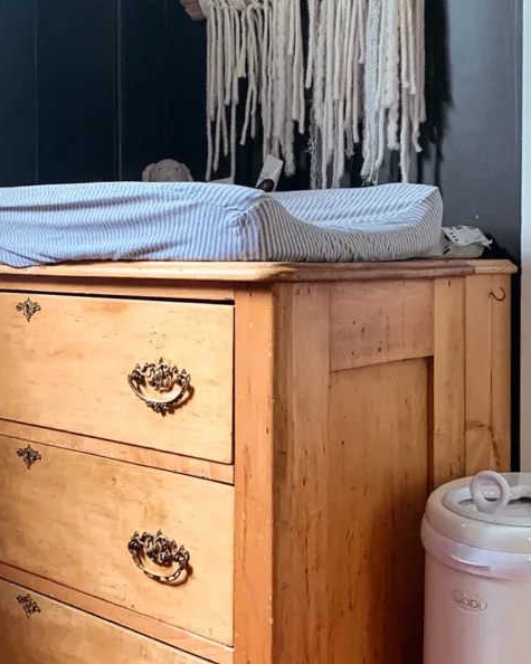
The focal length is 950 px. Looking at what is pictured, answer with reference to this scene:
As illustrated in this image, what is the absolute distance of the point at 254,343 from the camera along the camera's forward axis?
1065 millimetres

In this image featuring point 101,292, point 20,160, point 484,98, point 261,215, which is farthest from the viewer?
point 20,160

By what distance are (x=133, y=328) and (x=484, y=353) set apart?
548 mm

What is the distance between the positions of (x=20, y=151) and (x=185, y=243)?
1008 mm

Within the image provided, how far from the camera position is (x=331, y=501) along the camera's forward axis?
116 cm

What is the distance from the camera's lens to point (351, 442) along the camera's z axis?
1184 mm

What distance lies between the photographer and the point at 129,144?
206 cm

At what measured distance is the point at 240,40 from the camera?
73.1 inches

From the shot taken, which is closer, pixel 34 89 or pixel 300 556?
pixel 300 556

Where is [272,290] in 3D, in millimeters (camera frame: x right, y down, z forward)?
(7, -46, 1046)

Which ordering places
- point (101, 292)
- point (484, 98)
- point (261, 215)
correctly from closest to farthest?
point (261, 215) → point (101, 292) → point (484, 98)

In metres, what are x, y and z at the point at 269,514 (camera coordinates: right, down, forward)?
(0.00, 0.20, 1.06)

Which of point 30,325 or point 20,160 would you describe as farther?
point 20,160

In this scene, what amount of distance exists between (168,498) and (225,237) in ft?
1.12

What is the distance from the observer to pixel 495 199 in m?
1.56

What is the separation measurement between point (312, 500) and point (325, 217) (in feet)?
1.74

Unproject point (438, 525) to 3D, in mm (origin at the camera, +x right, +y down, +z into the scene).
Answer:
(203, 229, 1134)

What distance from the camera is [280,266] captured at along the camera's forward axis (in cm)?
103

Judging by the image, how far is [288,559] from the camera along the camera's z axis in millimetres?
1076

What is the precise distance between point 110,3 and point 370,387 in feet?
4.05

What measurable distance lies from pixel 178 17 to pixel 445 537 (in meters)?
1.37

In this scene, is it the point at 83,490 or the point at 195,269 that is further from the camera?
the point at 83,490

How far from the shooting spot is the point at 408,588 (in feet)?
4.31
